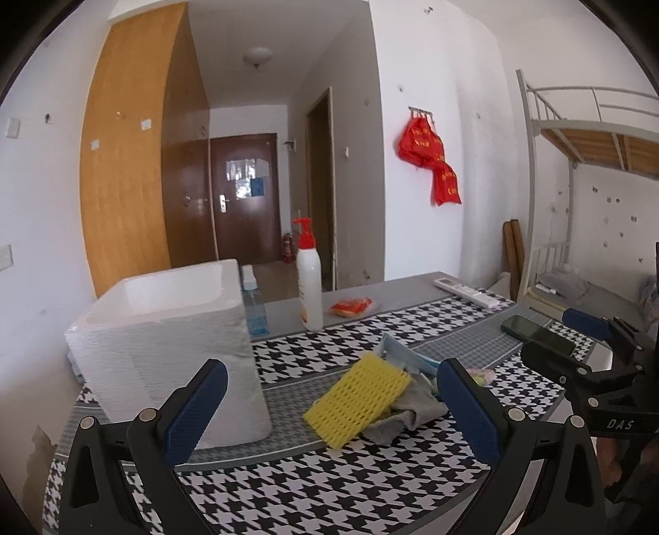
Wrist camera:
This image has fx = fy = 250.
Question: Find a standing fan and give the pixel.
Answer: There isn't a standing fan in this view.

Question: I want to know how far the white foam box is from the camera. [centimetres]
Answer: 16.5 cm

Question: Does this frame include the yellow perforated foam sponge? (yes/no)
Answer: Yes

